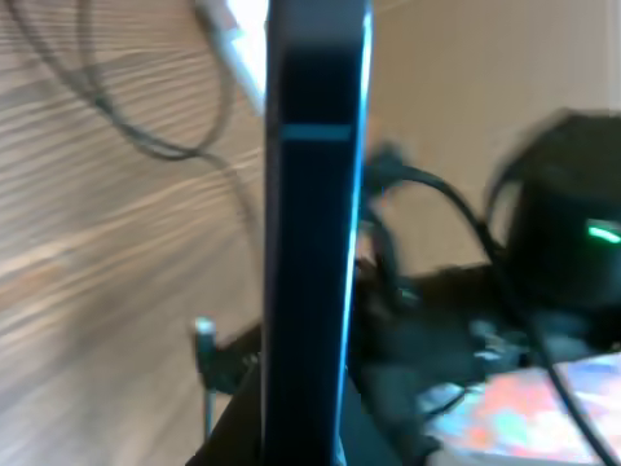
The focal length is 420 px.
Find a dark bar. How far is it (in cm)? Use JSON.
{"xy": [320, 27], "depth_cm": 4.4}
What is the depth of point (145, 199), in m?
0.362
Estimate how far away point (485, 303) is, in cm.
20.5
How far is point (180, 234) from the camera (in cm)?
39.5
